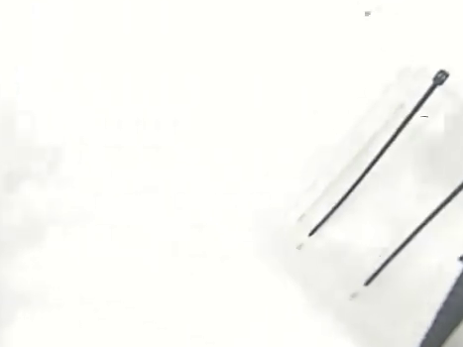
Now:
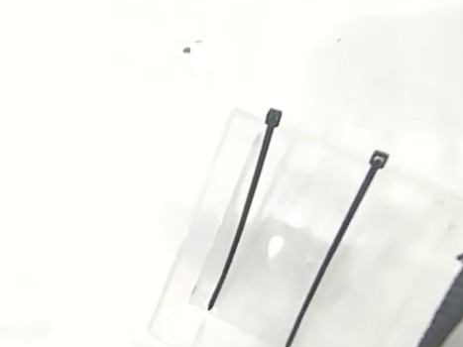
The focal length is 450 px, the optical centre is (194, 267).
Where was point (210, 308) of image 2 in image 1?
[310, 236]
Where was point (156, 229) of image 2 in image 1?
[286, 158]
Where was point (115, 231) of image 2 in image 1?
[250, 150]
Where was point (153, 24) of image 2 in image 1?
out of view
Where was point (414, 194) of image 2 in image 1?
out of view
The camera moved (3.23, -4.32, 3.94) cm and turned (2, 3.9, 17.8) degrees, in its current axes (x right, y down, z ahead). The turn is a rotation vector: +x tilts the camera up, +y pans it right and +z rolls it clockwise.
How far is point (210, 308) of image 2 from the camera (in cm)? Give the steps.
In image 1: (310, 236)
Lens distortion: small
Corrected for the turn = (310, 236) rotated by (-2, -3.9, -17.8) degrees = (266, 223)
Disparity in y = 223 - 308 = -85 px
Pixels from centre = 223 - 267 = -44 px
Depth = (focal length * move down - pixels from centre * move ahead) / disparity = (450 * (-4.32) - (-44) * 3.94) / (-85) = (-1944 - (-173.36)) / (-85) = -1770.64 / (-85) = 20.8 cm
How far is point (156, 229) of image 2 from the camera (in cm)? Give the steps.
In image 1: (286, 158)
Lens distortion: small
Corrected for the turn = (286, 158) rotated by (-2, -3.9, -17.8) degrees = (220, 157)
Disparity in y = 157 - 229 = -72 px
Pixels from centre = 157 - 267 = -110 px
Depth = (focal length * move down - pixels from centre * move ahead) / disparity = (450 * (-4.32) - (-110) * 3.94) / (-72) = (-1944 - (-433.4)) / (-72) = -1510.6 / (-72) = 21.0 cm
